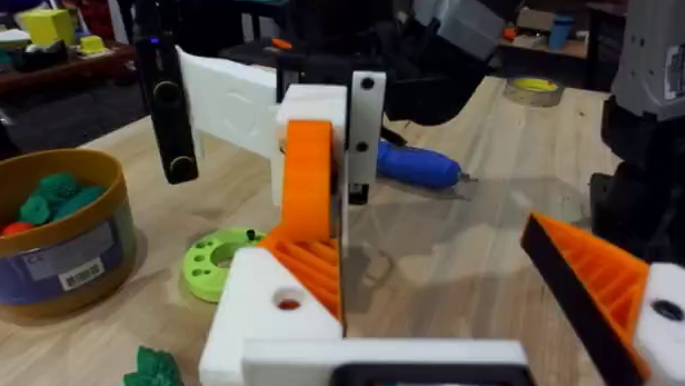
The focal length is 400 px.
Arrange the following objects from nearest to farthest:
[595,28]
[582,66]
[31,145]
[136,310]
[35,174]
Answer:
[136,310] → [35,174] → [595,28] → [582,66] → [31,145]

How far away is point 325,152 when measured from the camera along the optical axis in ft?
0.570

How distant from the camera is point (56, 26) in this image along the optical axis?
4.465 feet

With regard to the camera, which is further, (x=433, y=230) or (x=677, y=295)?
(x=433, y=230)

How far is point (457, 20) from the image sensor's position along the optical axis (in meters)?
0.300

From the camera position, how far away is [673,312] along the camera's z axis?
0.094 meters

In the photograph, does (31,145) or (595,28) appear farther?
(31,145)

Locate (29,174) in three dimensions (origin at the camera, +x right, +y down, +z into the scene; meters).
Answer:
(-0.301, -0.018, 0.387)

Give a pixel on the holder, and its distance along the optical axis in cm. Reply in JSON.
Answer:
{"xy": [212, 284], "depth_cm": 35.5}

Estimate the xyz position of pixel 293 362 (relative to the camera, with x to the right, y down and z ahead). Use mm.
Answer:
(-12, 42, 100)

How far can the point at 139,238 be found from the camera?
0.436 m

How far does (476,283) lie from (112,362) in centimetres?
32.0

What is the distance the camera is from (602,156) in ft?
2.001

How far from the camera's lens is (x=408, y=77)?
319mm

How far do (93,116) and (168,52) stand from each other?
308.2 centimetres

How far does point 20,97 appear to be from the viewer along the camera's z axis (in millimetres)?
3133

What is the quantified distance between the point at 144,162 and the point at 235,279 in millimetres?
506

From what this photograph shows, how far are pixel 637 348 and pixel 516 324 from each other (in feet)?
0.944
